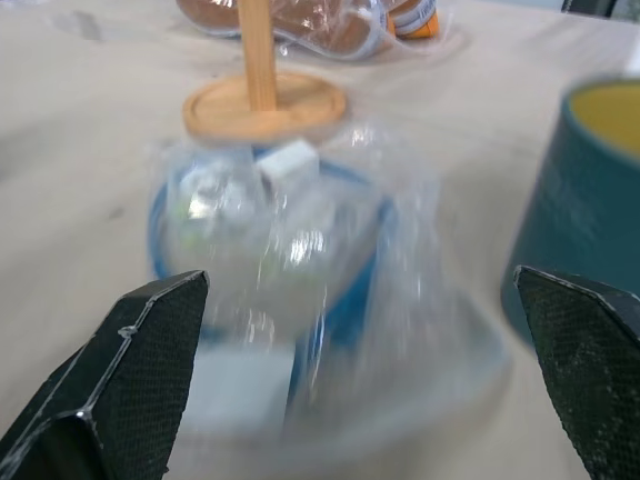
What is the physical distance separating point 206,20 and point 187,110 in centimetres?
18.8

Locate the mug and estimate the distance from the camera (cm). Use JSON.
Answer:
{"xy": [617, 203], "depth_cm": 12.4}

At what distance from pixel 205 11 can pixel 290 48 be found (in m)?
0.096

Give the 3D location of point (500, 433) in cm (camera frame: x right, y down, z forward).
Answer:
(5.7, 6.1, 13.8)

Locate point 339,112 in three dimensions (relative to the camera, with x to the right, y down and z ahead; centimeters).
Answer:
(1.4, -8.9, 30.5)

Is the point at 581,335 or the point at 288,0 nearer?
the point at 581,335

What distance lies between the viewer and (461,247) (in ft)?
0.668

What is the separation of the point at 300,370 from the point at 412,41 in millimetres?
399

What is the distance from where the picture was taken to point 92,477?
58mm

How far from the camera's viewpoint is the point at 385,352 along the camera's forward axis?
16.1cm

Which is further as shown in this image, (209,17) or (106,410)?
(209,17)

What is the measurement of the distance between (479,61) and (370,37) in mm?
106

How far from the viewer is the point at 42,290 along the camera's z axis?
192 mm

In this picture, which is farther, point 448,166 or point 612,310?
point 448,166

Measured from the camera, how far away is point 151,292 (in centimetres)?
7.8

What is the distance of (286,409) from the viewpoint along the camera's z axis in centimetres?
14.5

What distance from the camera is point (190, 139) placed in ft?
0.993

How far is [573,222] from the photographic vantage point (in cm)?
13.8
